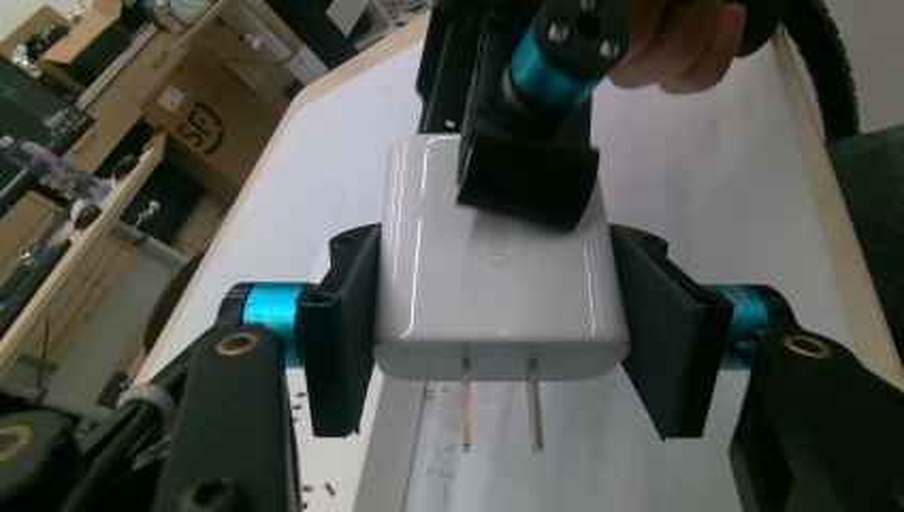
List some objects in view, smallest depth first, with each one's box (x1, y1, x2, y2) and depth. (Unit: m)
black keyboard: [0, 241, 70, 335]; 1.242 m
brown cardboard box: [0, 192, 55, 284]; 1.960 m
brown cardboard box: [43, 0, 122, 64]; 2.084 m
brown cardboard box: [143, 43, 279, 201]; 2.389 m

